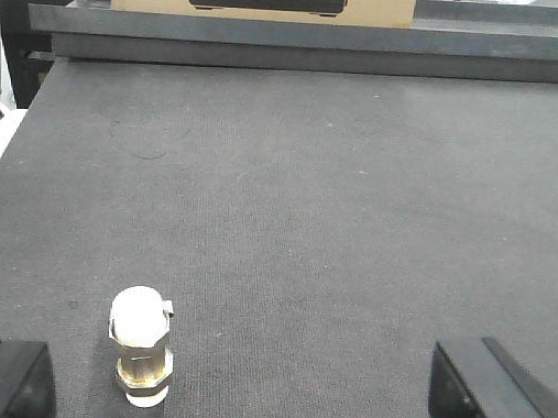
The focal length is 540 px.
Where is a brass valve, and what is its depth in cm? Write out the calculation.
Location: (138, 329)
Edges: (116, 346), (167, 346)
Apparent size = 167 - 116 = 51 px
Actual size ≈ 3.5 cm
Depth = focal length * actual size / apparent size = 540 * 3.5 / 51 = 37.1 cm
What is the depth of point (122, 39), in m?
0.840
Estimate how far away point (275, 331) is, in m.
0.464
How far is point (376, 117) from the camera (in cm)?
78.3
